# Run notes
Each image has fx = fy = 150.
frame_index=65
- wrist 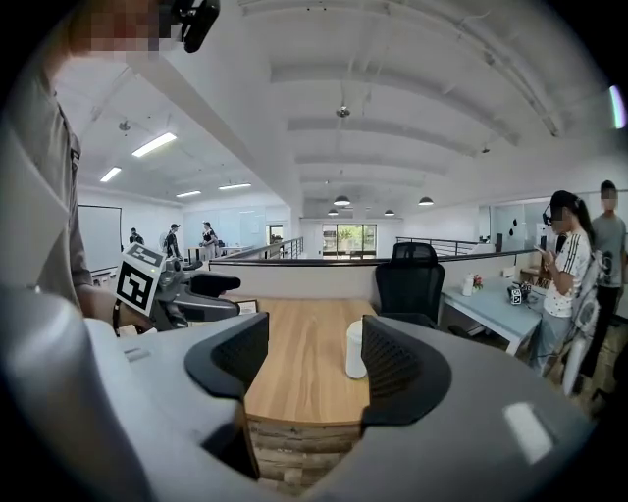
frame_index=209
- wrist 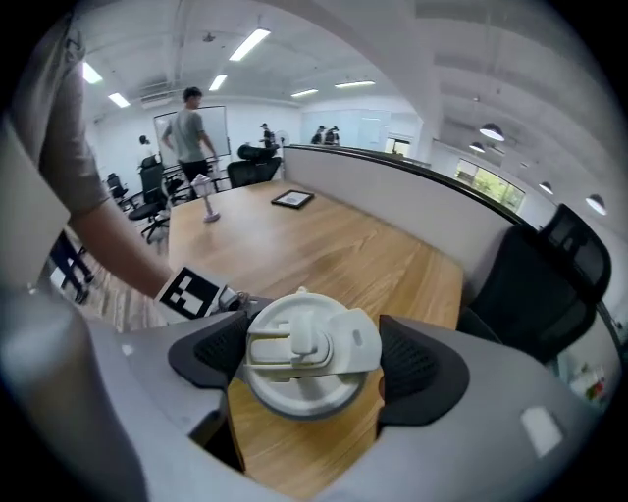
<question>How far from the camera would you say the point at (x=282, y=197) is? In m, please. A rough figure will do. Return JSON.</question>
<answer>{"answer_m": 0.8}</answer>
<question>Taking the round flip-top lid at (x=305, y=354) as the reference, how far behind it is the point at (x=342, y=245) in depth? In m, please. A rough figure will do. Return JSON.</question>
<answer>{"answer_m": 0.4}</answer>
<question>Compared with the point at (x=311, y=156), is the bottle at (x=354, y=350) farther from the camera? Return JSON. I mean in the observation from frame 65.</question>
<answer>{"answer": false}</answer>
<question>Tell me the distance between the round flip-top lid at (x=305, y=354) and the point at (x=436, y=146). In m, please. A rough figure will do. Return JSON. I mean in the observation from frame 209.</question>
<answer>{"answer_m": 7.0}</answer>
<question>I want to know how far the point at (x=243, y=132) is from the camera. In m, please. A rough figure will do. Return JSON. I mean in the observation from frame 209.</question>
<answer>{"answer_m": 4.4}</answer>
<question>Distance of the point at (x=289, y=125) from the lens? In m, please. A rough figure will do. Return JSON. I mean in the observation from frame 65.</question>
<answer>{"answer_m": 2.9}</answer>
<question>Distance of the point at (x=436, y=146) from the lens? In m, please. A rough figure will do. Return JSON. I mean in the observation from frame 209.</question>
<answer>{"answer_m": 3.9}</answer>
